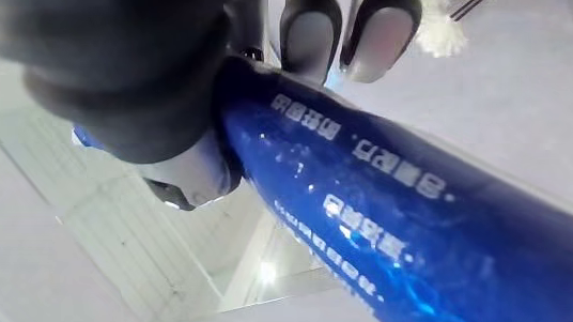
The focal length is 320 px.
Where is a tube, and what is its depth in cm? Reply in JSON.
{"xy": [386, 224], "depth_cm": 6.4}
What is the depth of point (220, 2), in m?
0.06
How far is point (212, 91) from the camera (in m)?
0.08
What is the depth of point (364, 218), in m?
0.07
